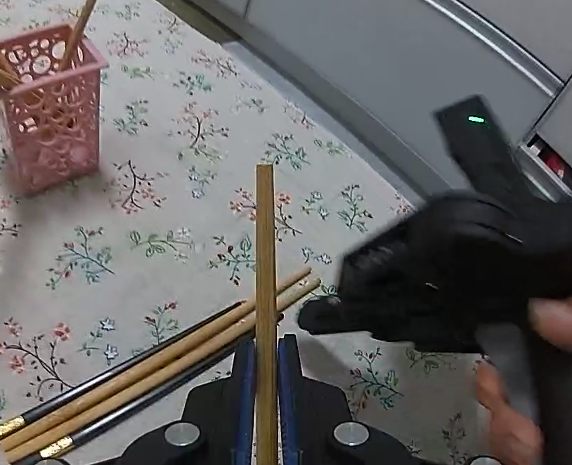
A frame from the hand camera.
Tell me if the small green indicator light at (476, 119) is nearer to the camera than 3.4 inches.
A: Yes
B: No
B
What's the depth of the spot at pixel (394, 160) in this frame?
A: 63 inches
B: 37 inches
B
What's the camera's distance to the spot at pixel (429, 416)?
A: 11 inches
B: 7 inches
A
